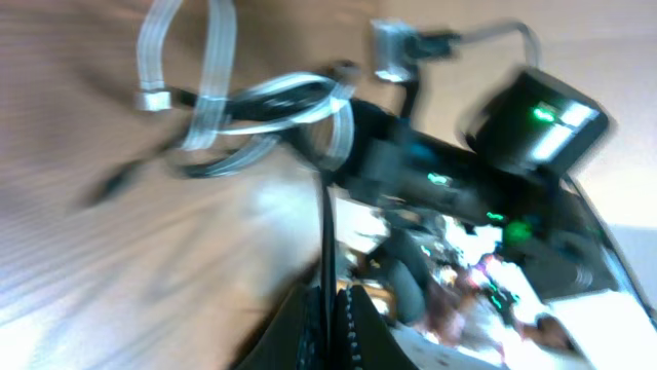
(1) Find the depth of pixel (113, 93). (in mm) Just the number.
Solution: 247
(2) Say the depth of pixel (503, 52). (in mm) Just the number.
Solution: 739
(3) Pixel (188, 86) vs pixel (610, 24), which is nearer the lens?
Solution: pixel (188, 86)
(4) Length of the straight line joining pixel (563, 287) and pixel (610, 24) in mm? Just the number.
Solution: 679
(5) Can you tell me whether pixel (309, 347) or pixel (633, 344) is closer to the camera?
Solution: pixel (309, 347)
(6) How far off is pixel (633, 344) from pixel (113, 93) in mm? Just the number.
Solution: 448
